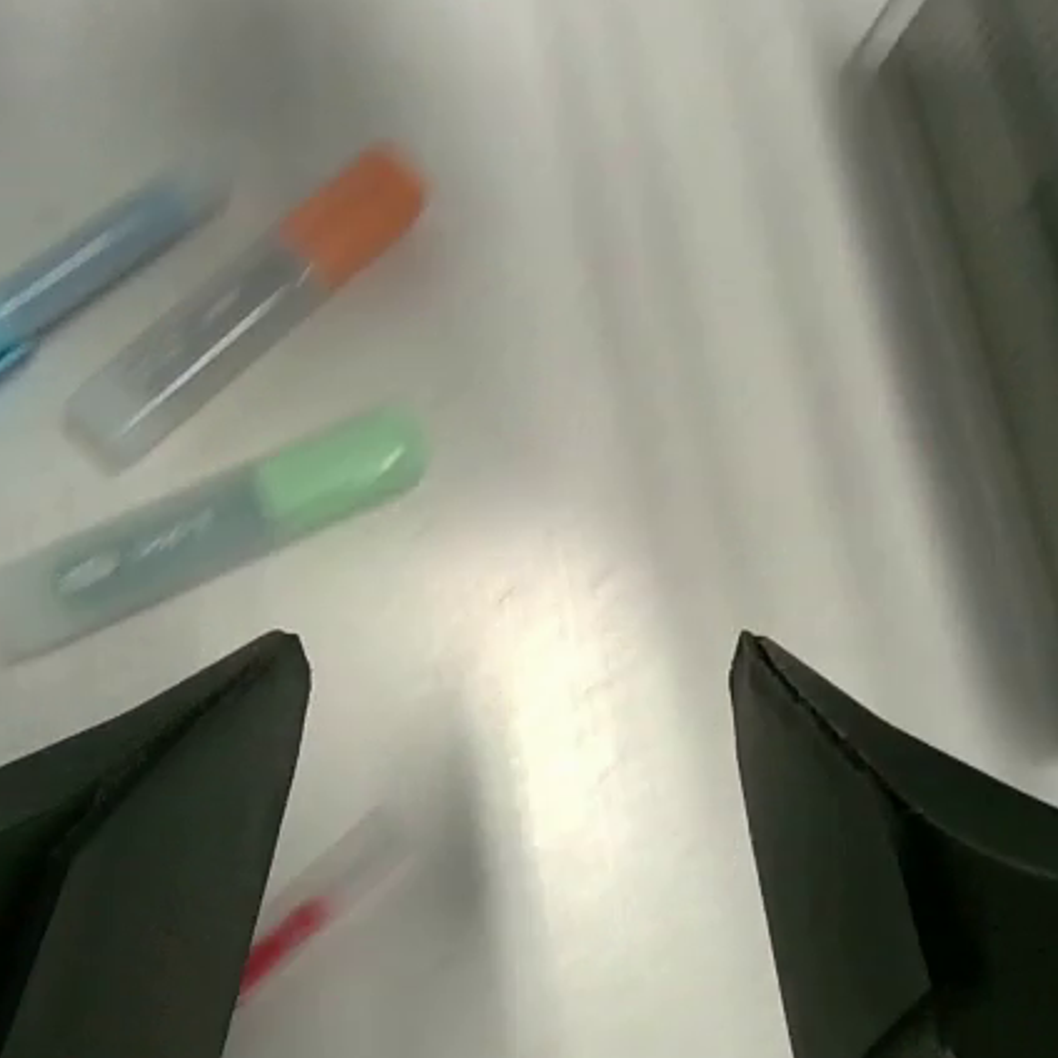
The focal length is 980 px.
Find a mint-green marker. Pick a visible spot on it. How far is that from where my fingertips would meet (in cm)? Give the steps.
Where the fingertips would meet: pixel (518, 660), depth: about 14.9 cm
Mint-green marker: pixel (168, 547), depth: about 25.1 cm
Ahead = object depth - fingertip depth = 25.1 - 14.9 = 10.2 cm
Right of the fingertips: about -9.4 cm
Down from the fingertips: about -1.8 cm
Distance = sqrt(ahead^2 + right^2 + down^2) = sqrt(10.2^2 + (-9.4)^2 + (-1.8)^2) = 14.0 cm
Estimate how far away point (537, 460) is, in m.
0.290
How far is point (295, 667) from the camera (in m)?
0.146
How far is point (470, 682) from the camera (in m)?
0.272
